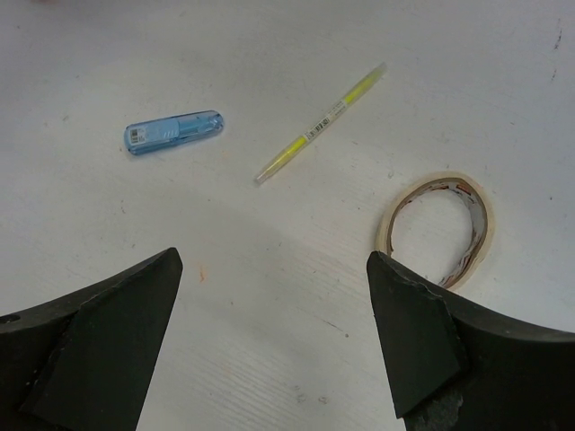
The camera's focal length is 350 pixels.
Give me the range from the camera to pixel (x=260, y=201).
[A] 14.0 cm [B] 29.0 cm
B

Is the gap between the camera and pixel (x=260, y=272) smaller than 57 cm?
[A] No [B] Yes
B

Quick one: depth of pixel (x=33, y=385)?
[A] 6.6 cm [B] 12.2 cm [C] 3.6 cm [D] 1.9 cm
A

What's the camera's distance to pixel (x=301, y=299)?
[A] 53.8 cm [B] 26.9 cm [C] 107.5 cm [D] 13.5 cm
B

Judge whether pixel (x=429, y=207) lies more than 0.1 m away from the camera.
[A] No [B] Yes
B

